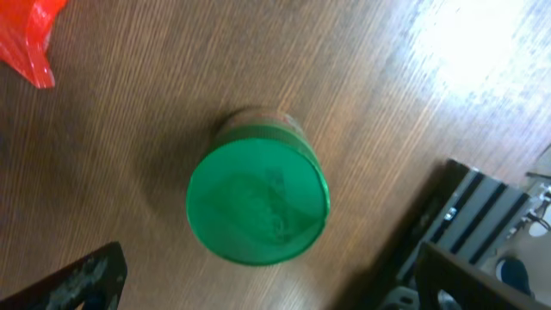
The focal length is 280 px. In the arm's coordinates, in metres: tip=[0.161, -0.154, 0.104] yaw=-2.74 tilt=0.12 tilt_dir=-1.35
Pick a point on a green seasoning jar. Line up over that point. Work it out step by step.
Green seasoning jar: at (256, 201)
Spot straight below the gripper: (271, 209)
Offset right in the picture: about -0.007 m
Offset up in the picture: about 0.004 m
Picture right, in the arm's axes = (cos(yaw), sin(yaw)) = (cos(-2.74), sin(-2.74)) = (-0.920, -0.391)
Picture up, in the arm's axes = (-sin(yaw), cos(yaw)) = (0.391, -0.920)
Move = offset right * picture right + offset up * picture up = -0.007 * (-0.920, -0.391) + 0.004 * (0.391, -0.920) = (0.008, -0.001) m
New position = tip + move = (0.161, -0.154) + (0.008, -0.001) = (0.169, -0.155) m
Distance to move = sqrt(0.008^2 + (-0.001)^2) = 0.008 m
Already lined up (within 0.02 m)? 0.008 < 0.02, so yes
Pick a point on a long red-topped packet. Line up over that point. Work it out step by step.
Long red-topped packet: at (27, 15)
Spot straight below the gripper: (271, 209)
Offset right in the picture: about -0.136 m
Offset up in the picture: about 0.088 m
Picture right, in the arm's axes = (cos(yaw), sin(yaw)) = (cos(-2.74), sin(-2.74)) = (-0.920, -0.391)
Picture up, in the arm's axes = (-sin(yaw), cos(yaw)) = (0.391, -0.920)
Move = offset right * picture right + offset up * picture up = -0.136 * (-0.920, -0.391) + 0.088 * (0.391, -0.920) = (0.160, -0.028) m
New position = tip + move = (0.161, -0.154) + (0.160, -0.028) = (0.321, -0.182) m
Distance to move = sqrt(0.160^2 + (-0.028)^2) = 0.162 m
Already lined up (within 0.02 m)? 0.162 >= 0.02, so no
